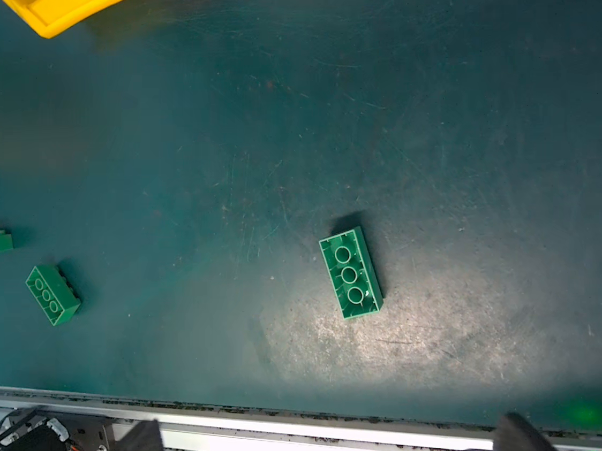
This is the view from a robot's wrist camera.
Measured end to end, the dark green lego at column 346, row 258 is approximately 0.064 m.
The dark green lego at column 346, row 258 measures 0.035 m across.
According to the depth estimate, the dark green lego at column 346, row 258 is 0.290 m from the camera.
